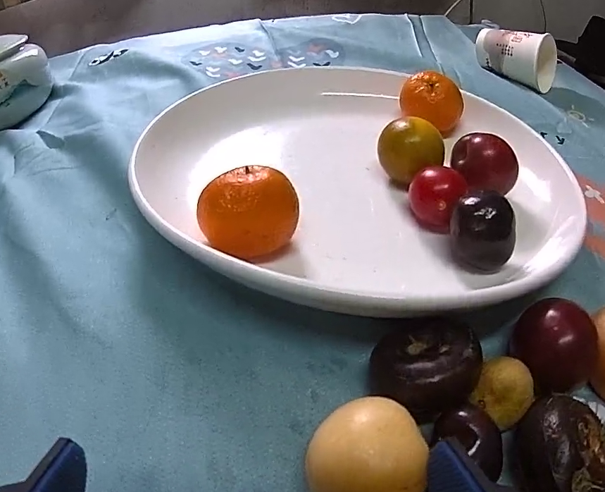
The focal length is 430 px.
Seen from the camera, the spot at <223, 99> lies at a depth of 296 mm.
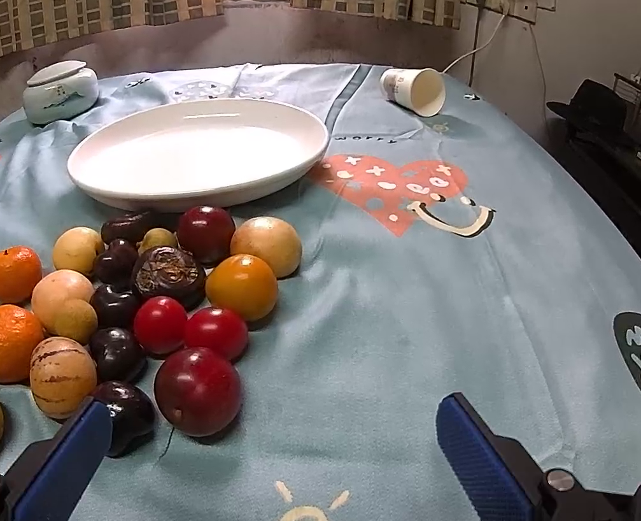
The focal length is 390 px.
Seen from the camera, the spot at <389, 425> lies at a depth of 177 mm.
